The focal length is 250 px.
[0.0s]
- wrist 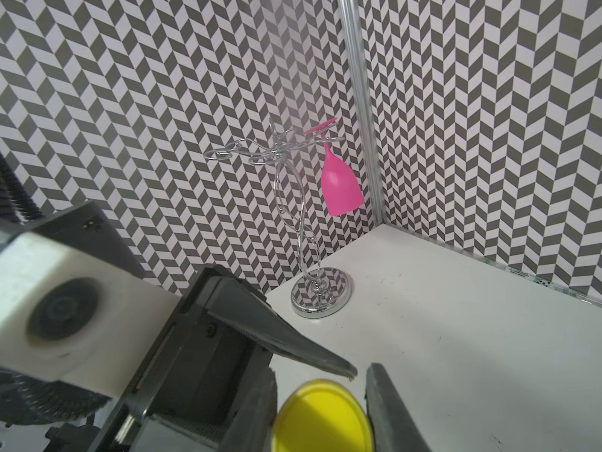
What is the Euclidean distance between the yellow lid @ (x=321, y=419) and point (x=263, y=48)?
25.7 inches
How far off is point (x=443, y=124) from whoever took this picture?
20.5 inches
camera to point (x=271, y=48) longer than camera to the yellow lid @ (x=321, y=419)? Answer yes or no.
yes
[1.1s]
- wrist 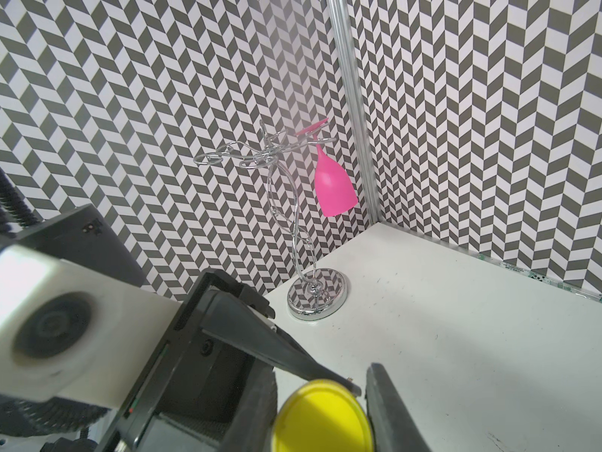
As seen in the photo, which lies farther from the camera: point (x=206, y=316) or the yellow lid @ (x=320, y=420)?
point (x=206, y=316)
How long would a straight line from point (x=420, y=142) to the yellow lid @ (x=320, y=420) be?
23.9 inches
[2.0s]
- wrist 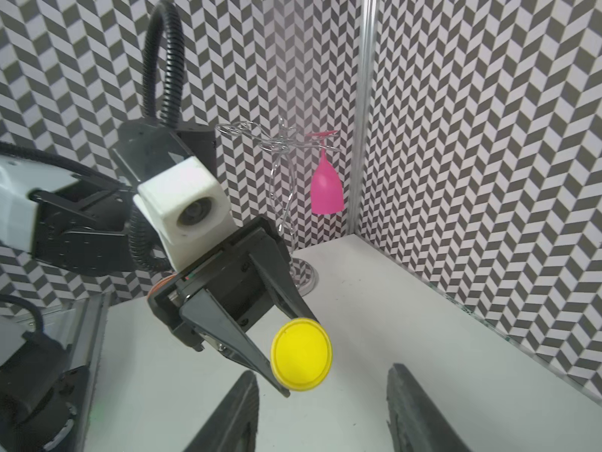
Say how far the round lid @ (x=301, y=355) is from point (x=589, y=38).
20.9 inches
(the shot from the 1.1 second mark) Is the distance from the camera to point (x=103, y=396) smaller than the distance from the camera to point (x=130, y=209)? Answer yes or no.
yes
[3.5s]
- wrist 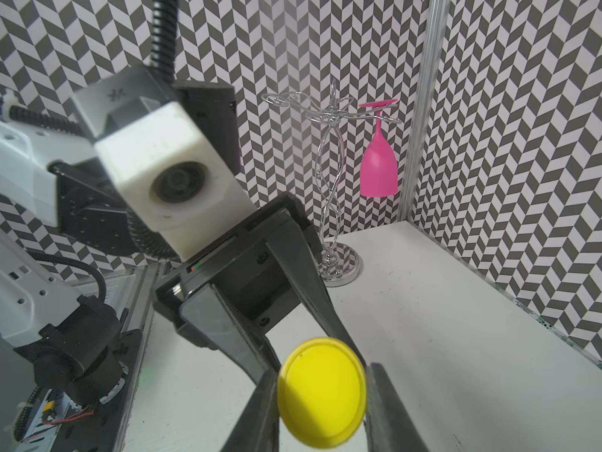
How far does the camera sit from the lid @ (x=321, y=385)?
3.5 inches
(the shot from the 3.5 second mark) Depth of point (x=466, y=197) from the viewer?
23.4 inches
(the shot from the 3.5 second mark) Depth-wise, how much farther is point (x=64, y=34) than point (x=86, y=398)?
4.1 inches
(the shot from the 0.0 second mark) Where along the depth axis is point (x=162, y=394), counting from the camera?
4.5 inches
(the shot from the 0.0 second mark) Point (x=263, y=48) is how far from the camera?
22.4 inches
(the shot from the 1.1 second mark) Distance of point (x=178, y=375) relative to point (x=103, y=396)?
1.1 inches
